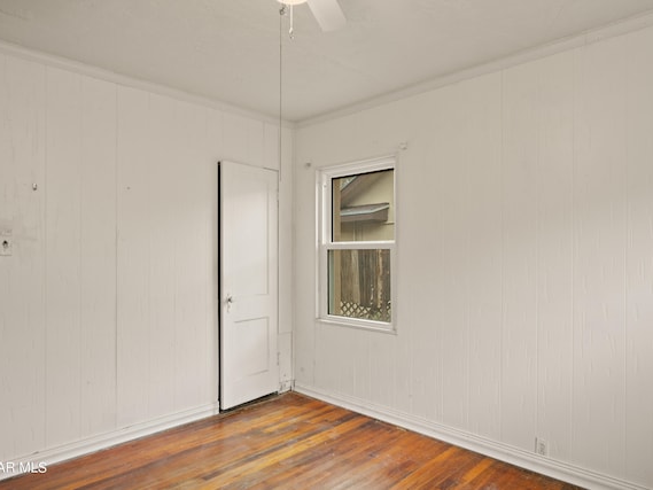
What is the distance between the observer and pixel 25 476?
2.69 meters

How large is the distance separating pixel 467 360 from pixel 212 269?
212cm

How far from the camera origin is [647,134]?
235 cm

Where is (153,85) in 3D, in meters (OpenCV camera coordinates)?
(-1.30, -1.19, 3.35)

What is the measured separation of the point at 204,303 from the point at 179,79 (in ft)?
5.70

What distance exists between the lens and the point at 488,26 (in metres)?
2.48

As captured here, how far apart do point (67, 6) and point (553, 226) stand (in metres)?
2.95

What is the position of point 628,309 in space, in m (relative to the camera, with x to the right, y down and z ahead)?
(1.65, 0.35, 2.40)

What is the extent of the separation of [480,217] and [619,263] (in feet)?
2.81

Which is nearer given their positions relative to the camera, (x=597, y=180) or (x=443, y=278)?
(x=597, y=180)

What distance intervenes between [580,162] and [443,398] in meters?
1.82

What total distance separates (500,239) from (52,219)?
9.59ft

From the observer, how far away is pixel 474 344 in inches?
119

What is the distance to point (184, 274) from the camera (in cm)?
354

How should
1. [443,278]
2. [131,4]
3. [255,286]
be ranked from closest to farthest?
[131,4] < [443,278] < [255,286]

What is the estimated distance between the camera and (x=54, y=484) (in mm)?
2592

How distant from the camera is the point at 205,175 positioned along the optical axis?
12.1 feet

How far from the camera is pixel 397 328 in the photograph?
11.5 ft

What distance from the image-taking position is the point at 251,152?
402 cm

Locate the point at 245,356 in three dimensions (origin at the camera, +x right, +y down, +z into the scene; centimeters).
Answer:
(-71, 97, 389)

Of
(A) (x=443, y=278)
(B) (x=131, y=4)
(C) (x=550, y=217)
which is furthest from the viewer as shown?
(A) (x=443, y=278)

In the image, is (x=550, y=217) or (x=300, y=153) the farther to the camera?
(x=300, y=153)

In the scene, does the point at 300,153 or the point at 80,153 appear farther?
the point at 300,153
